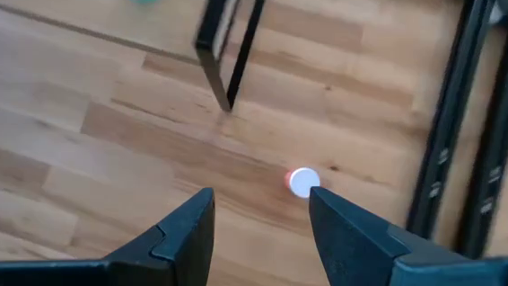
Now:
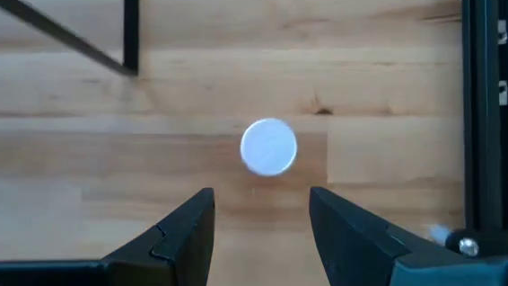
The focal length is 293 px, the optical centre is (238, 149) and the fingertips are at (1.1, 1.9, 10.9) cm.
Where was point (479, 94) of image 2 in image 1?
[424, 185]
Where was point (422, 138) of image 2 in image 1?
[385, 200]
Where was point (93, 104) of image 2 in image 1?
[197, 120]
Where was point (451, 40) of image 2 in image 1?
[418, 150]
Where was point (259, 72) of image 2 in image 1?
[304, 133]
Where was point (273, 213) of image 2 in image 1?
[286, 218]
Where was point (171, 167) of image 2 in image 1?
[235, 174]
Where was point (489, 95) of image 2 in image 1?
[426, 189]
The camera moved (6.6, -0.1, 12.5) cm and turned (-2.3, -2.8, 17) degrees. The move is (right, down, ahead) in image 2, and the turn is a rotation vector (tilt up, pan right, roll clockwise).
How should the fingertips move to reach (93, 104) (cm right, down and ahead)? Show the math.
Same point in image 1: (197, 120)
Lens distortion: small
Corrected for the turn = (197, 120) rotated by (2.3, 2.8, -17) degrees = (203, 120)
Parallax in x = 203 - 93 = 110 px
Pixels from centre = 203 - 238 = -35 px
Depth = (focal length × move right - pixels from centre × move ahead) / parallax = (293 × 6.6 - (-35) × 12.5) / 110 = (1933.8 - (-437.5)) / 110 = 2371.3 / 110 = 21.6 cm
Right of the camera = (x - centre x) × depth / focal length = (93 - 238) × 21.6 / 293 = -10.7 cm
Down from the camera = (y - centre y) × depth / focal length = (104 - 149) × 21.6 / 293 = -3.3 cm
Offset = (right, down, depth) - fingertips = (-10.7, -3.3, 21.6) - (1.1, 1.9, 10.9) = (-11.8, -5.2, 10.7) cm
Between the fingers? no
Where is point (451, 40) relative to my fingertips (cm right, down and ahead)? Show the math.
Same point in image 1: (418, 150)
Lens distortion: small
Corrected for the turn = (418, 150) rotated by (2.3, 2.8, -17) degrees = (429, 81)
Parallax in y = 81 - 40 = 41 px
Pixels from centre = 81 - 149 = -68 px
Depth = (focal length × move down - pixels from centre × move ahead) / parallax = (293 × (-0.1) - (-68) × 12.5) / 41 = (-29.3 - (-850)) / 41 = 820.7 / 41 = 20.0 cm
Right of the camera ≈ 14.8 cm
Down from the camera ≈ -7.6 cm
Offset = (right, down, depth) - fingertips = (14.8, -7.6, 20.0) - (1.1, 1.9, 10.9) = (13.7, -9.5, 9.1) cm
Between the fingers? no
